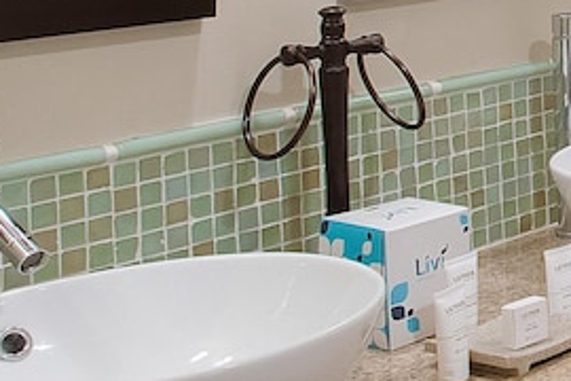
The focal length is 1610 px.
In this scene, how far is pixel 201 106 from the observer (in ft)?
5.91

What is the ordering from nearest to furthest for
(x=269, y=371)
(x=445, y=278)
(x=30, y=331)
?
(x=269, y=371) → (x=30, y=331) → (x=445, y=278)

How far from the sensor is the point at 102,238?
1.68 metres

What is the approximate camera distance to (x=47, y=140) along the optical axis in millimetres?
1652

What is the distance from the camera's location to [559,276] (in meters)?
1.71

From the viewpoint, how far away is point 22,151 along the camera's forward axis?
1.63 metres

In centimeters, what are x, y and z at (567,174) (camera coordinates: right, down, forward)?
(34, -2, 191)

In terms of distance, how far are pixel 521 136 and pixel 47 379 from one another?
0.94 meters

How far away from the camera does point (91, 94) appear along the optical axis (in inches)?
66.3

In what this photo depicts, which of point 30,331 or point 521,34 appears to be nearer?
point 30,331

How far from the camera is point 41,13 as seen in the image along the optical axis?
161cm

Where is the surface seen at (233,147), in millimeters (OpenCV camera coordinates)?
(-58, -49, 1820)

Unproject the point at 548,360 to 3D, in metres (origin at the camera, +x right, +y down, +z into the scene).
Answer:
(0.27, 0.17, 1.62)

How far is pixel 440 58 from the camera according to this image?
208 cm

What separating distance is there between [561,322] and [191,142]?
17.6 inches

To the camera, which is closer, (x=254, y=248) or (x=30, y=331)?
(x=30, y=331)

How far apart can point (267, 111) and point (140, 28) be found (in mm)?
206

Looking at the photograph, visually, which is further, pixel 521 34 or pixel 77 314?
pixel 521 34

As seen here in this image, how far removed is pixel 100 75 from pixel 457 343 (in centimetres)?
47

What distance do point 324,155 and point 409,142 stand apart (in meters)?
0.19

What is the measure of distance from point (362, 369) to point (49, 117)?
1.34 ft

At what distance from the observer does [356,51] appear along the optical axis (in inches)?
72.4

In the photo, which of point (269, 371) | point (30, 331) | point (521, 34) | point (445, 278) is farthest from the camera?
point (521, 34)
